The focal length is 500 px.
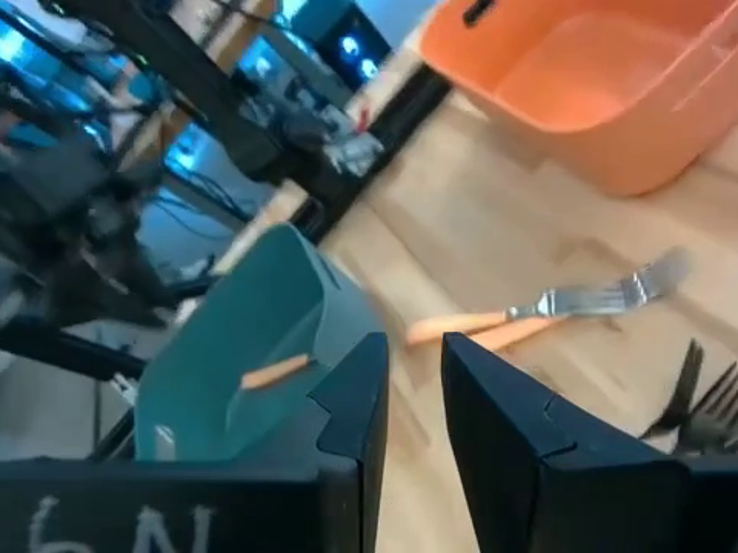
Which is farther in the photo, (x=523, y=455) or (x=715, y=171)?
(x=715, y=171)

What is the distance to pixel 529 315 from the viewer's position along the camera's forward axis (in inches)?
16.57

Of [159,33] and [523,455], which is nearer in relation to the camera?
[523,455]

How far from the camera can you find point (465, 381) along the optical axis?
8.8 centimetres

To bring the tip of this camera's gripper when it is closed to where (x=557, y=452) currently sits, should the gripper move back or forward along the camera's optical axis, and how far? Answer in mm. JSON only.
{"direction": "back", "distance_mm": 49}

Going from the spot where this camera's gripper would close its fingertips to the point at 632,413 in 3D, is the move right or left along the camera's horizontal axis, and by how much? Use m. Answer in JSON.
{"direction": "right", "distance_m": 0.169}

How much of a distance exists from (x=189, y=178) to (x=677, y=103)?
160.0 cm

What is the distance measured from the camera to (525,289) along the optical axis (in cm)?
43.7

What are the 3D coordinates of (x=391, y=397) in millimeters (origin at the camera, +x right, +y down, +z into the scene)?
(22, 116, 482)

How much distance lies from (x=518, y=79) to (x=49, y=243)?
47.7cm

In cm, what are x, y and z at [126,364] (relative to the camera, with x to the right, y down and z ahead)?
(-31.5, 11.5, 65.5)

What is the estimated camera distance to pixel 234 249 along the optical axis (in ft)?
2.728

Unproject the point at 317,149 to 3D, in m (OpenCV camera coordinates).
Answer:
(-0.063, -0.156, 0.618)

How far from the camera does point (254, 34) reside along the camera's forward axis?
1.465 m

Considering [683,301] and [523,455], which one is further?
[683,301]

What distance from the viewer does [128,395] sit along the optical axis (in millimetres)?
659

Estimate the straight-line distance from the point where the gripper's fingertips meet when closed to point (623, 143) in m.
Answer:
0.297

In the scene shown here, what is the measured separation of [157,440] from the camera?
1.755 ft

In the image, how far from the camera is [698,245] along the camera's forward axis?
0.357 meters

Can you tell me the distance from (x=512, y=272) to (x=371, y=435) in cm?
41.0

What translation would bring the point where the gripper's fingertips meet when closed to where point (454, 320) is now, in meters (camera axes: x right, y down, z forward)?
(0.068, 0.023, 0.360)

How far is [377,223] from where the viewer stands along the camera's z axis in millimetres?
616

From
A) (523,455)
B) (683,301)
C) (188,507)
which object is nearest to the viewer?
(188,507)

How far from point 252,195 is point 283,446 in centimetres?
198.5

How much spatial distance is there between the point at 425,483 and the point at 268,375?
255mm

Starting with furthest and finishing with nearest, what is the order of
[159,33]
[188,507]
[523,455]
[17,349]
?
[17,349] > [159,33] > [523,455] > [188,507]

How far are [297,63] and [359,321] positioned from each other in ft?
4.496
